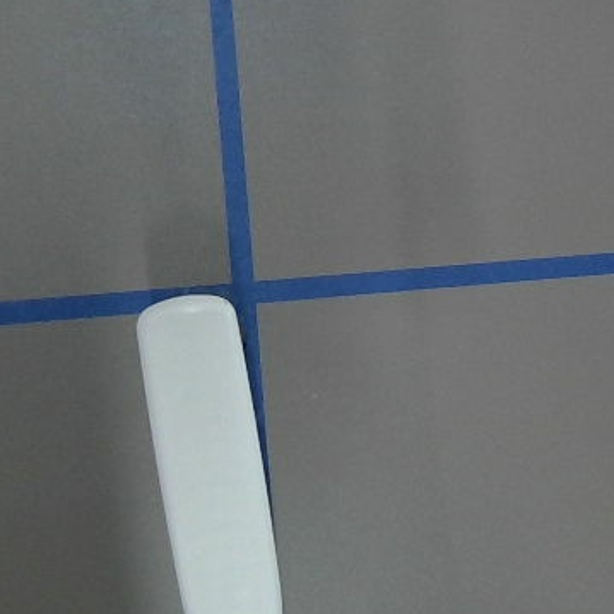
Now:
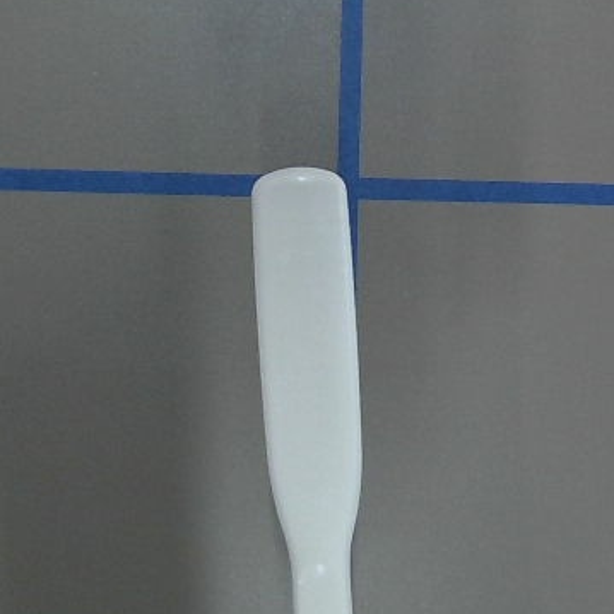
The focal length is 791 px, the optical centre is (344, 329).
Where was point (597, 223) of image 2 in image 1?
[503, 302]
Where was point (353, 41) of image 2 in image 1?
[234, 141]
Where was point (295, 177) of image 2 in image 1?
[181, 308]
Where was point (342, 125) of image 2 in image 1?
[232, 229]
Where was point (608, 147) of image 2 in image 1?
[505, 224]
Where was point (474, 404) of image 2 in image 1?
[397, 500]
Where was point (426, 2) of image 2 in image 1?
[306, 93]
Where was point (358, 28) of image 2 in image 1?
[238, 127]
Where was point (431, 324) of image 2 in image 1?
[345, 423]
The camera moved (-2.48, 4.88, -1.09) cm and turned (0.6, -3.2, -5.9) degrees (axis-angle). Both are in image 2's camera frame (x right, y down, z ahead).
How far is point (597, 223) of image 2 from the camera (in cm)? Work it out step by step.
Same point in image 1: (503, 302)
Lens distortion: small
Corrected for the turn = (503, 302) rotated by (-0.6, 3.2, 5.9) degrees = (551, 329)
Shift in y = 329 - 223 = 106 px
Pixels from centre = 329 - 329 = 0 px
Depth = (focal length × move down - pixels from centre × move ahead) / shift = (791 × 4.88 - 0 × (-1.09)) / 106 = (3860.08 - 0) / 106 = 3860.08 / 106 = 36.4 cm
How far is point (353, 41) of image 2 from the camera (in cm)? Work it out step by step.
Same point in image 1: (234, 141)
Lens distortion: small
Corrected for the turn = (234, 141) rotated by (-0.6, 3.2, 5.9) degrees = (298, 143)
Shift in y = 143 - 41 = 102 px
Pixels from centre = 143 - 329 = -186 px
Depth = (focal length × move down - pixels from centre × move ahead) / shift = (791 × 4.88 - (-186) × (-1.09)) / 102 = (3860.08 - 202.74) / 102 = 3657.34 / 102 = 35.9 cm
